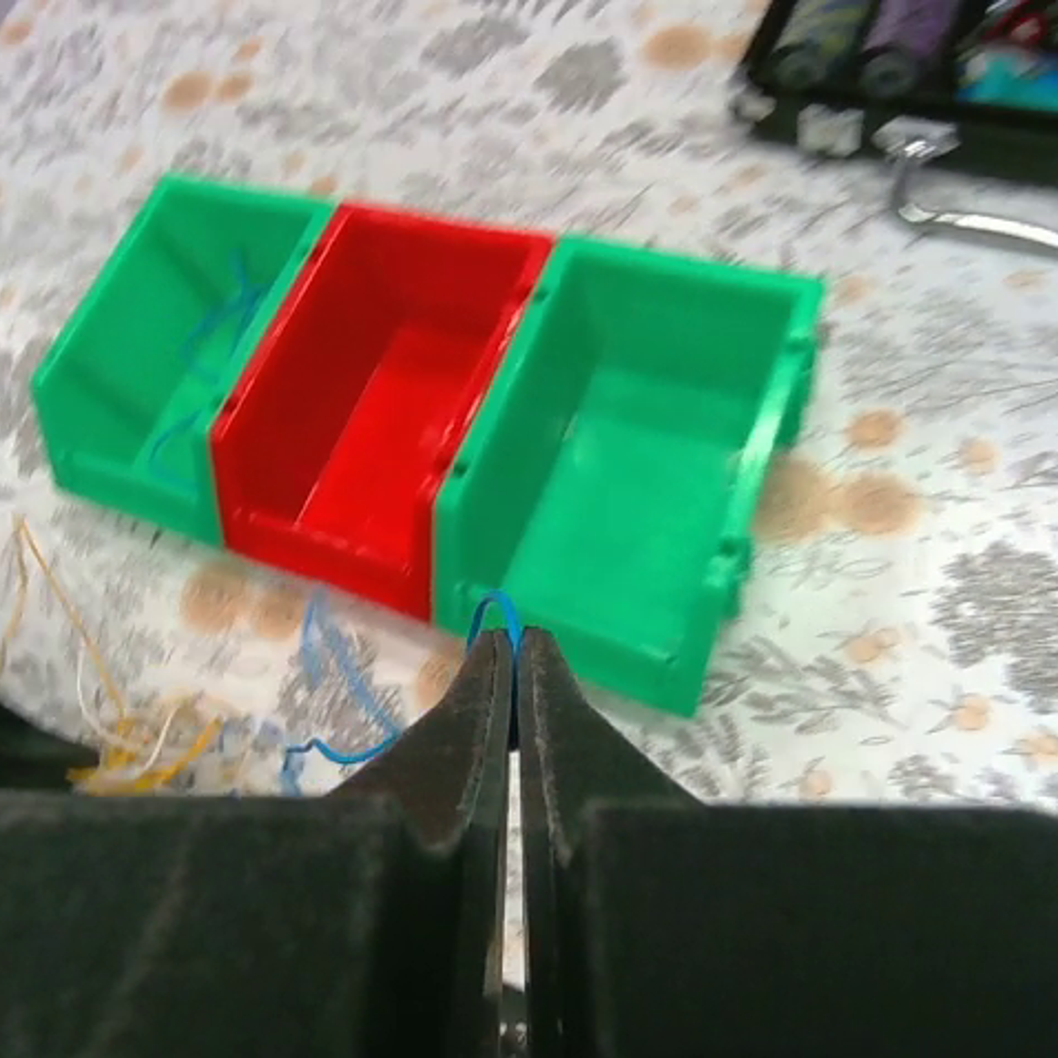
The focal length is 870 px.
Find the distance between the red plastic bin and the camera.
(A) 47 centimetres
(B) 25 centimetres
(C) 13 centimetres
=> (A)
What's the span of the red plastic bin along its longest direction?
(A) 51 centimetres
(B) 36 centimetres
(C) 25 centimetres
(D) 18 centimetres
=> (D)
